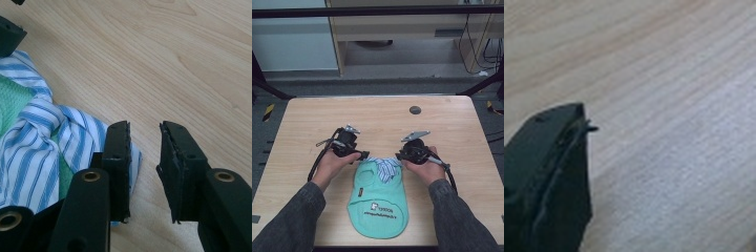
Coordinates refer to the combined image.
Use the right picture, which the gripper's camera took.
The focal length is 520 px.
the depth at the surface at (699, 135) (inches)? 5.4 inches.
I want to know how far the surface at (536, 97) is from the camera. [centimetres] 14.1 centimetres.
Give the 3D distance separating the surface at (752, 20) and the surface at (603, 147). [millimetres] 57 millimetres.
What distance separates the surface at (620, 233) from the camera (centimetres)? 12.9 centimetres.
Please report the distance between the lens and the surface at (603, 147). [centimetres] 13.7 centimetres.
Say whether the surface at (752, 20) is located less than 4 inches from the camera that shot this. No.
